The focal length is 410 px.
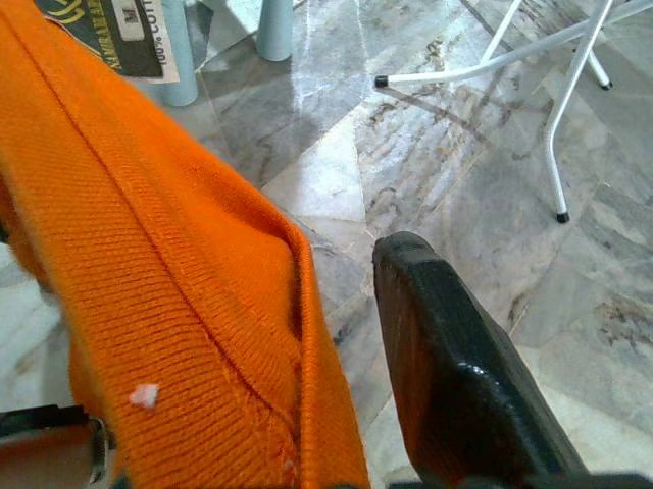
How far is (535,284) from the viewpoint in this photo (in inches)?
37.20

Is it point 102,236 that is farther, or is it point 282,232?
point 282,232

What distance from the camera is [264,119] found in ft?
2.957

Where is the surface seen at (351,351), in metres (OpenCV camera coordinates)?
(0.049, 0.214, 0.798)

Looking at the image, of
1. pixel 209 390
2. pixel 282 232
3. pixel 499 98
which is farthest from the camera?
pixel 499 98

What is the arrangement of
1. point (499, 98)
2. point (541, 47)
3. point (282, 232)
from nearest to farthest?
1. point (282, 232)
2. point (541, 47)
3. point (499, 98)

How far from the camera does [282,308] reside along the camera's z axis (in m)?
0.093

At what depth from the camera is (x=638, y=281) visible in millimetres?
1026

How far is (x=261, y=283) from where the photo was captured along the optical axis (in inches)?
3.59

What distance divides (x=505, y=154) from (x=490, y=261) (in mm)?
296

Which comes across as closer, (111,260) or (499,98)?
(111,260)

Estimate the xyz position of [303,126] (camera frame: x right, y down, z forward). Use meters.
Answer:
(-0.050, -0.251, 0.918)

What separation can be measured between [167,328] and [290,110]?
912mm

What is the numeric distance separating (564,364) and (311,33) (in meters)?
0.956

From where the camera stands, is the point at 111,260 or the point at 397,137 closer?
the point at 111,260

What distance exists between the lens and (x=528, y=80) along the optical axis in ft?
3.762

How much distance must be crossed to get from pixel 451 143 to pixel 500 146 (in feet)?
0.460

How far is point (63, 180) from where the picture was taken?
72mm

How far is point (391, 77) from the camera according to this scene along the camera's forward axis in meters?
0.977

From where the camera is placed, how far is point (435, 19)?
112.4cm

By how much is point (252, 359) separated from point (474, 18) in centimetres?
134.6

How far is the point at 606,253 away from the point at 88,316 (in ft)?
3.972

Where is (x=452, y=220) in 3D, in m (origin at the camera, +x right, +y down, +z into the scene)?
(0.285, -0.045, 0.940)
